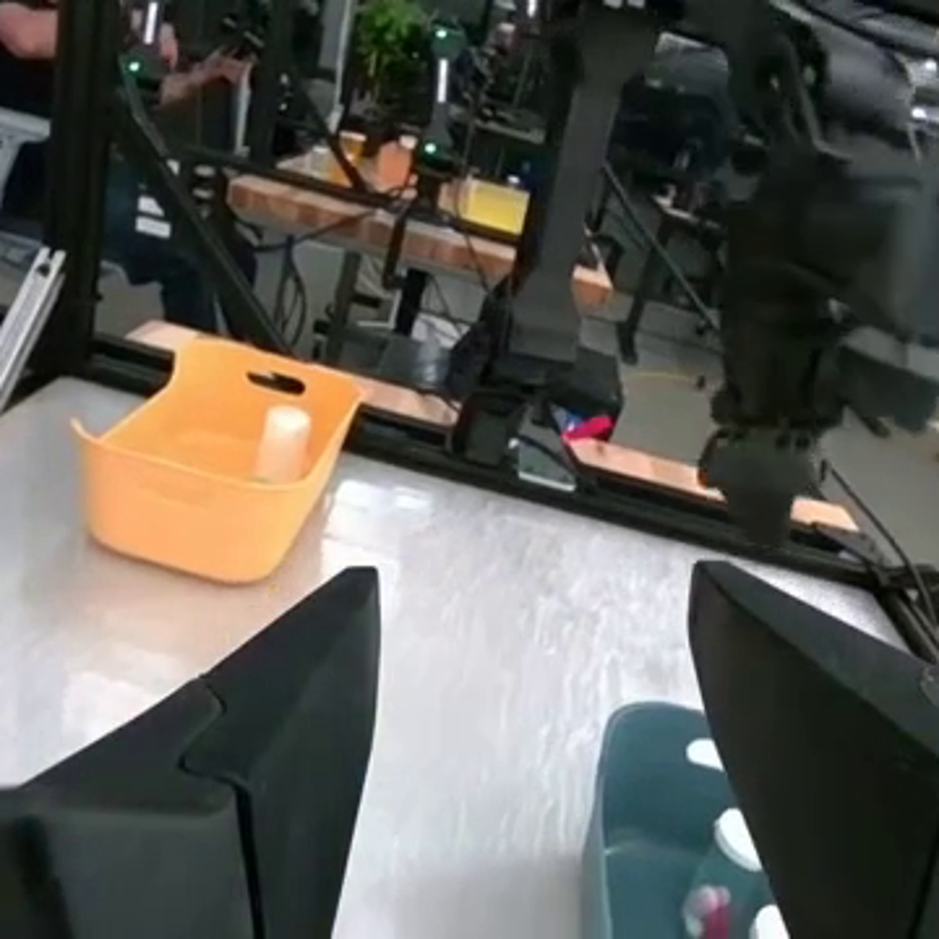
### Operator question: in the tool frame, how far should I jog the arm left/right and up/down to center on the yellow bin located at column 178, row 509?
left 7.0 inches, down 5.3 inches

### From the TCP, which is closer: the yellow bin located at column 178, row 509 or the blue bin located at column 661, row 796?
blue bin

